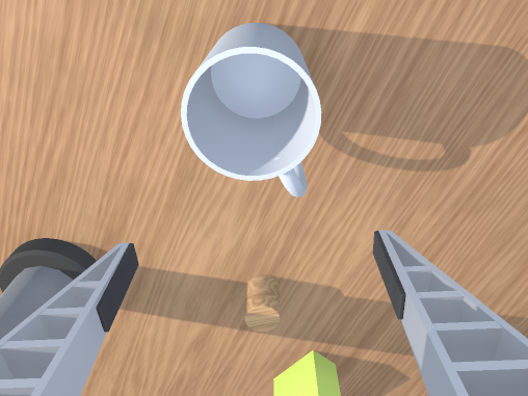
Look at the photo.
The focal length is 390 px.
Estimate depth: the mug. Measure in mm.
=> Approximately 294 millimeters
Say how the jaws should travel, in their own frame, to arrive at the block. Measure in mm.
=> 46 millimeters to the right / 287 millimeters down / 145 millimeters forward
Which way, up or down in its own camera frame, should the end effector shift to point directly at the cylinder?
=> Down
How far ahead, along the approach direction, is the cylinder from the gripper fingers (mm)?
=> Approximately 145 millimeters
